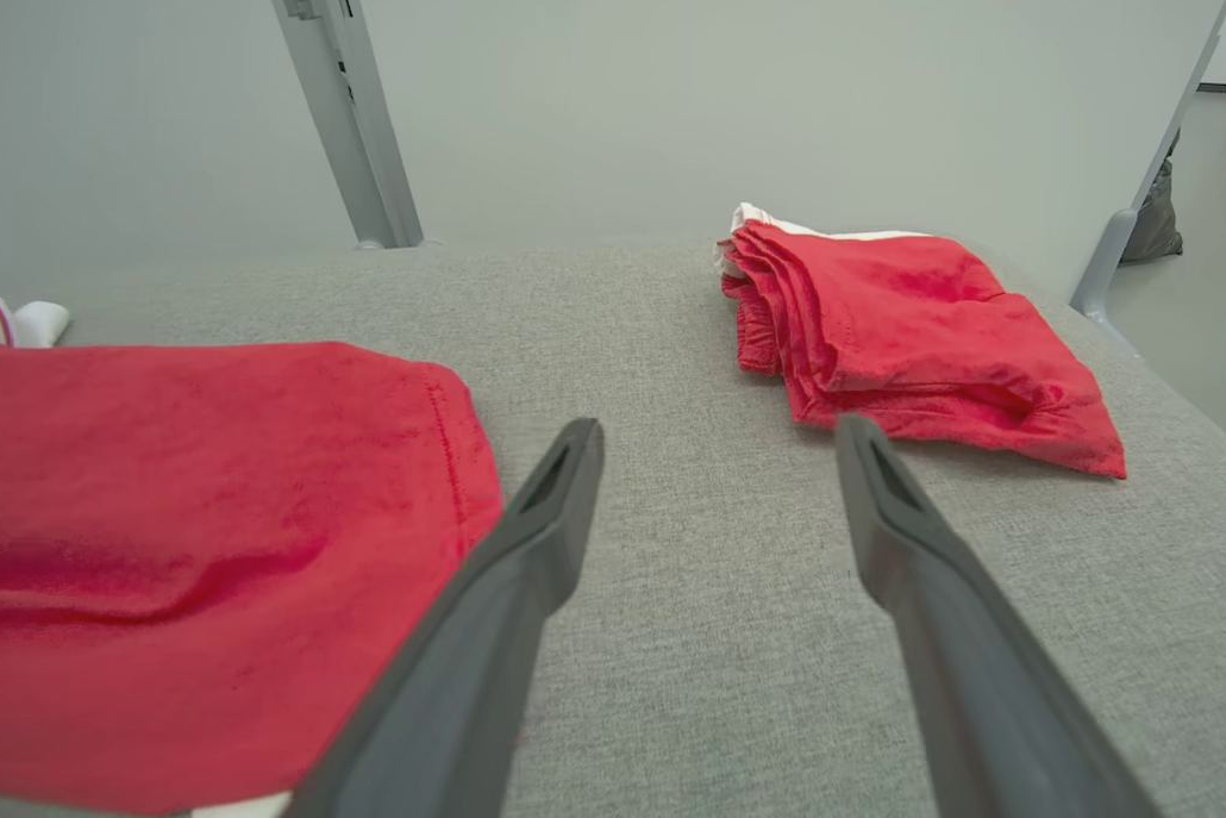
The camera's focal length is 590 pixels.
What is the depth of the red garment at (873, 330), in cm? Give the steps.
Actual span ≈ 15.6 cm
Endpoints: (738, 307), (1083, 367)
Span in the image = √((1083 − 738)² + (367 − 307)²) = 350 px
Depth = focal length × actual span ÷ span in the image = 590 × 15.6 ÷ 350 = 26.3 cm
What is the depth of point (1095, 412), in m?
0.242
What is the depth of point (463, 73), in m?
0.582
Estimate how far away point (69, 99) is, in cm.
53.5
